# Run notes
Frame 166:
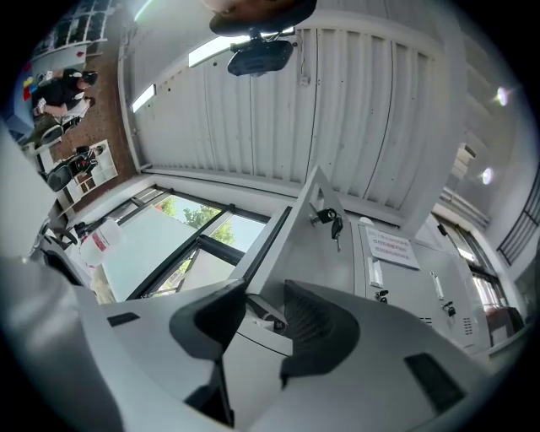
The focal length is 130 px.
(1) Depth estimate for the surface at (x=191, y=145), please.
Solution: Approximately 1.81 metres.
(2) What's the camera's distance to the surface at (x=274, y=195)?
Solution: Approximately 1.47 metres.
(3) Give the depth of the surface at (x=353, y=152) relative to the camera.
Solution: Approximately 1.08 metres.
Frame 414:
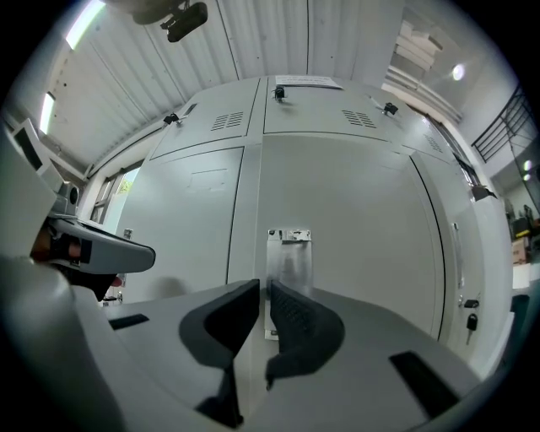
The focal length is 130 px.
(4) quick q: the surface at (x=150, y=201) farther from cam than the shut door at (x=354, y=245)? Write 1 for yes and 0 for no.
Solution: 1
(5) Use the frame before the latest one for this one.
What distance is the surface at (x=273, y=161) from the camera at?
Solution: Approximately 1.50 metres.
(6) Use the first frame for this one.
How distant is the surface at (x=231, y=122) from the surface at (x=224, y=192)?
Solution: Approximately 0.94 metres.
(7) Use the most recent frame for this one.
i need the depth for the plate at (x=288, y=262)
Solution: Approximately 0.13 metres.
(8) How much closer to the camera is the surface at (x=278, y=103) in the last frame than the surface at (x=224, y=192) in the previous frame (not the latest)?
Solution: 1.46 metres.
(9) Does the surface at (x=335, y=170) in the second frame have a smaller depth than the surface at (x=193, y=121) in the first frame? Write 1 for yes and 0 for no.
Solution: 1
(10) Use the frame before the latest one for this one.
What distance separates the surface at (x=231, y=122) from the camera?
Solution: Approximately 1.39 metres.
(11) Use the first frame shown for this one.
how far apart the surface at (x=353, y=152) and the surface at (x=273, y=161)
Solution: Approximately 0.90 metres.
